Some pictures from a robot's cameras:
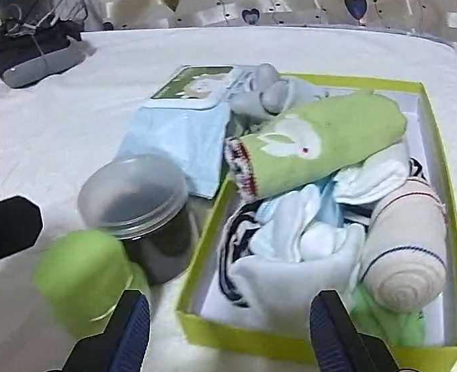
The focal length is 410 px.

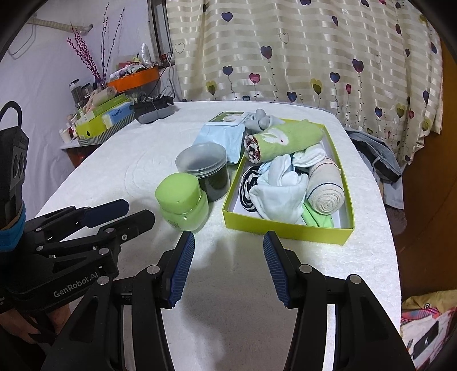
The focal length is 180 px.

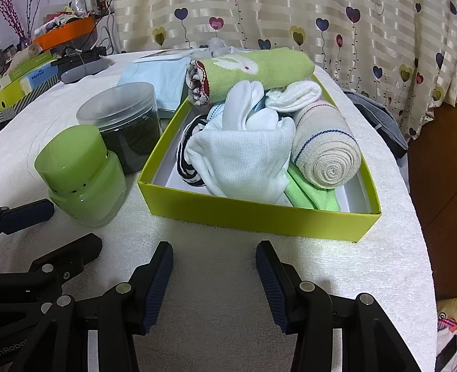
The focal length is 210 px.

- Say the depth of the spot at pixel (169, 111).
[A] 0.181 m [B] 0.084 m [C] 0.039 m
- [A] 0.181 m
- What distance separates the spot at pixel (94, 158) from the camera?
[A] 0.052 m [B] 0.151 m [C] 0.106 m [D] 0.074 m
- [C] 0.106 m
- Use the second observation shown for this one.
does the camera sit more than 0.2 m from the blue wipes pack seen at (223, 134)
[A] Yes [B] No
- [A] Yes
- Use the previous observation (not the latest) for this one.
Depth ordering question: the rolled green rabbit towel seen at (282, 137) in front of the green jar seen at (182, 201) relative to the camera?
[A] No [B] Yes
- [A] No
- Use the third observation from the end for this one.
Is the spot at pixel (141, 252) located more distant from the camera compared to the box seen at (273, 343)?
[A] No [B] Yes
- [B] Yes
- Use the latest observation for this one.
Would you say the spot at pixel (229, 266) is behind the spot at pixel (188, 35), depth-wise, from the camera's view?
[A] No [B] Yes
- [A] No
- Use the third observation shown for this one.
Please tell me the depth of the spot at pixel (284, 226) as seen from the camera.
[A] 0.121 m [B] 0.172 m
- [A] 0.121 m
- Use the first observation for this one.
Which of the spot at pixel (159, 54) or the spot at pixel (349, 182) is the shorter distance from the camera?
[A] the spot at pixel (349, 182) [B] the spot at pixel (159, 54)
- [A] the spot at pixel (349, 182)
